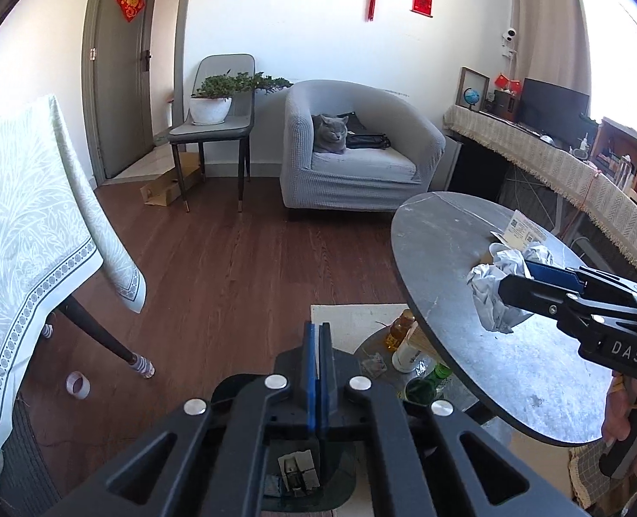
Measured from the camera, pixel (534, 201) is 1227 mm away.
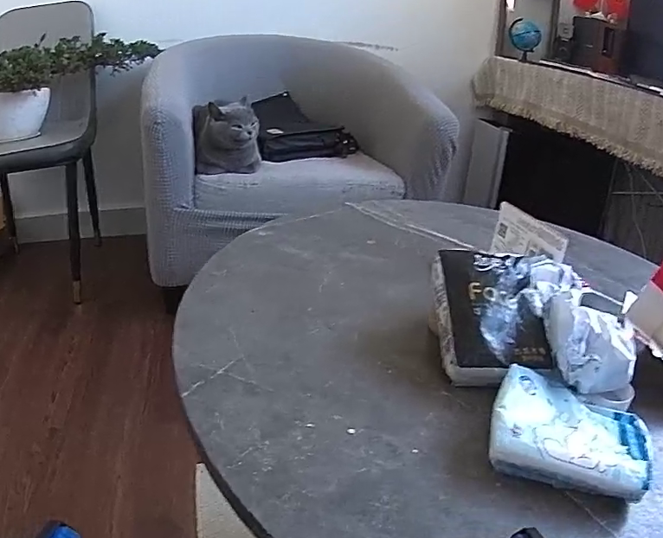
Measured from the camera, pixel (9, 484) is 730 mm away.
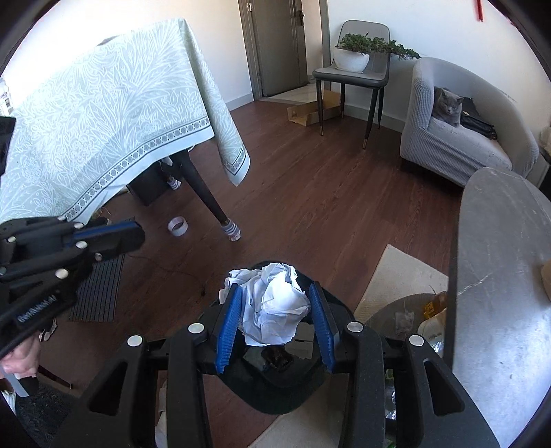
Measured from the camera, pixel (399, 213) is 774 mm away.
